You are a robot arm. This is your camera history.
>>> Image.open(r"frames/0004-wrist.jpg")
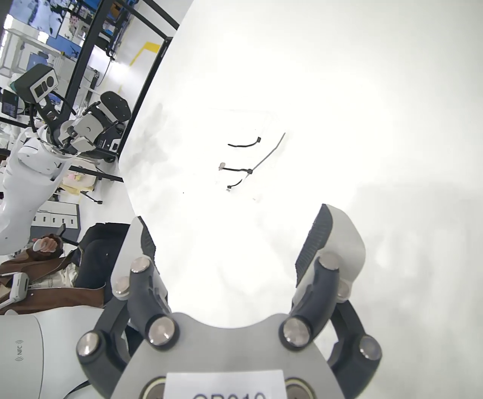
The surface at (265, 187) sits 21.9 centimeters from the camera.
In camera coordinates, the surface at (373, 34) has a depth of 16.2 centimeters.
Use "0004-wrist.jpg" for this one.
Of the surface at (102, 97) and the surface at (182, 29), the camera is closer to the surface at (102, 97).
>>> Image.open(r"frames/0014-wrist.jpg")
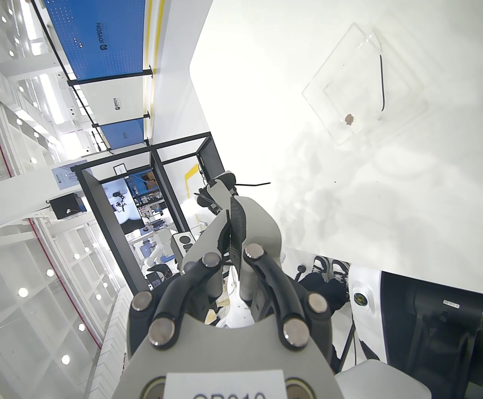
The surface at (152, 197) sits 425.8 centimeters from the camera.
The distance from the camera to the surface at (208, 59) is 48.8 centimeters.
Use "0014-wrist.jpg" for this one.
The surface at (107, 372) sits 311.3 centimeters from the camera.
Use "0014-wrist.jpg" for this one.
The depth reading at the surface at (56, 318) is 301.7 centimeters.
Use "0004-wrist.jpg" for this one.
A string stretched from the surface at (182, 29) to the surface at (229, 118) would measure 39.2 centimeters.
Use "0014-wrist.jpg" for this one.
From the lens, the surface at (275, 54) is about 30.3 centimeters away.
